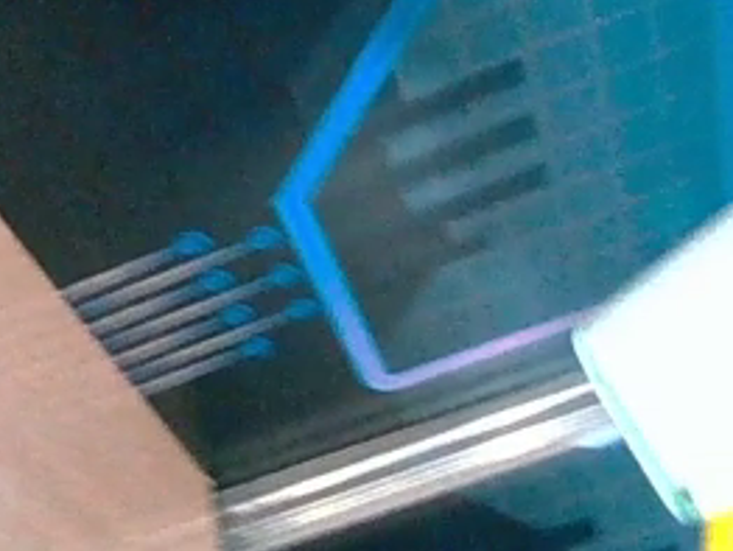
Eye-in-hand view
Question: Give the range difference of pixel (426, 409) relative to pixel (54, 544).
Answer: Roughly 324 mm farther from the camera.

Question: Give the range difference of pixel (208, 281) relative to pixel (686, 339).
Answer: Roughly 433 mm farther from the camera.

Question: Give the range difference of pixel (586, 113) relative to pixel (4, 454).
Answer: Roughly 161 mm farther from the camera.

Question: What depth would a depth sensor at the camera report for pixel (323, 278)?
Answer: About 693 mm.

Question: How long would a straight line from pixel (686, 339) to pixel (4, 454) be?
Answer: It's about 346 mm.

